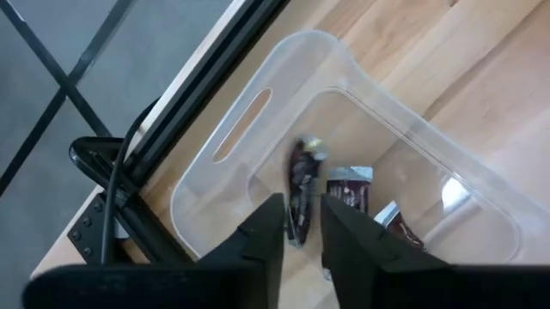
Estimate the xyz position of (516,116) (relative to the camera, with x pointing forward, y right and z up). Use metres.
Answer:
(0.179, 0.155, 0.027)

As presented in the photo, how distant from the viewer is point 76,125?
1.37 metres

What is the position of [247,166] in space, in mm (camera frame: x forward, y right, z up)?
(236, -25, -7)

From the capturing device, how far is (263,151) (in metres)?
0.23

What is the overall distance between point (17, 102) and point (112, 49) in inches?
28.30

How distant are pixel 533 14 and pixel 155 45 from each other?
1314 millimetres

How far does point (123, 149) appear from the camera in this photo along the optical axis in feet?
0.81

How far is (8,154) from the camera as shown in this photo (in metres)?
1.56

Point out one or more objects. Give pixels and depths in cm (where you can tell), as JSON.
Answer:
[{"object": "clear bin", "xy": [257, 112]}, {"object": "dark brown candy", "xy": [300, 185], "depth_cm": 19.3}]

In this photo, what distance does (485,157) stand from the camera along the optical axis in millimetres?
185

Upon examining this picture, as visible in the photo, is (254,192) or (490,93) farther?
(254,192)

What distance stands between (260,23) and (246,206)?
14.9 centimetres

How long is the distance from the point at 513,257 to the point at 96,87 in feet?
5.26

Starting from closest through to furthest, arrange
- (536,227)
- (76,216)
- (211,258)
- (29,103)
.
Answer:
(211,258) < (536,227) < (76,216) < (29,103)

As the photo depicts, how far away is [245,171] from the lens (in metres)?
0.24

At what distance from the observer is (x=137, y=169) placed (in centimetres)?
25.1

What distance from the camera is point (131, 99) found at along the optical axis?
1282 mm

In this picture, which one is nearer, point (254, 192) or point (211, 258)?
point (211, 258)
